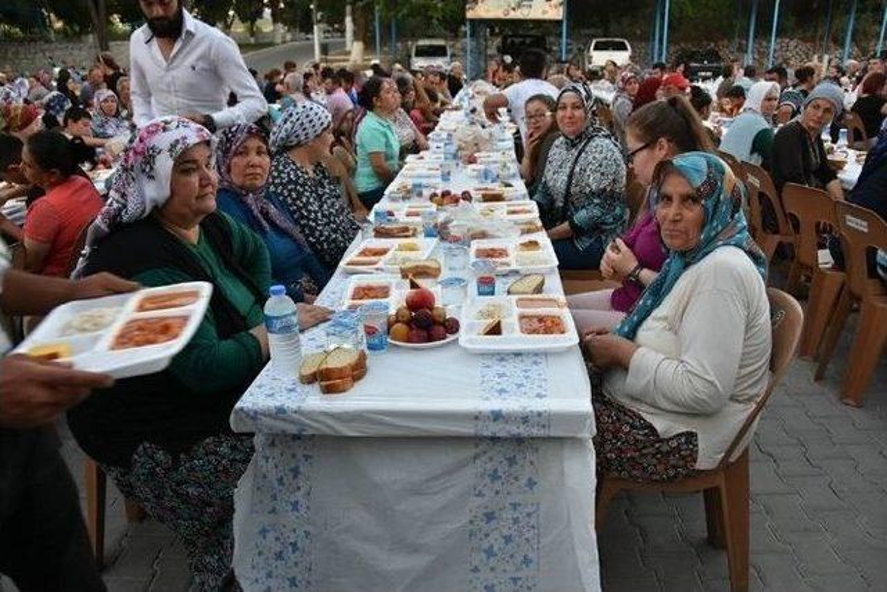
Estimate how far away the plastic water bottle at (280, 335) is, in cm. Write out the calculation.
Opposite edges: (277, 284), (289, 376)
Real span: about 27.1 cm
Span in pixels = sqrt((289 - 277)^2 + (376 - 284)^2) = 93 px
Focal length: about 690 px
Distance from the camera = focal length * real span / span in pixels = 690 * 27.1 / 93 = 201.1 cm
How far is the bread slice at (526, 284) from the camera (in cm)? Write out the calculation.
Opposite edges: (509, 284), (544, 283)
Real span: about 13.5 cm
Span in pixels = sqrt((544 - 509)^2 + (284 - 283)^2) = 35 px
Distance from the camera = focal length * real span / span in pixels = 690 * 13.5 / 35 = 266.1 cm
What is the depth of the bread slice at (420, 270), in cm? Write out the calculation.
Opposite edges: (399, 269), (441, 268)
Real span: about 17.7 cm
Span in pixels = sqrt((441 - 399)^2 + (269 - 268)^2) = 42 px
Distance from the camera = focal length * real span / span in pixels = 690 * 17.7 / 42 = 290.8 cm
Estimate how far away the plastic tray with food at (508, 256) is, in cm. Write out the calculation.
Opposite edges: (469, 255), (554, 253)
Real span: about 38.7 cm
Span in pixels = sqrt((554 - 469)^2 + (255 - 253)^2) = 85 px
Distance from the camera = focal length * real span / span in pixels = 690 * 38.7 / 85 = 314.2 cm
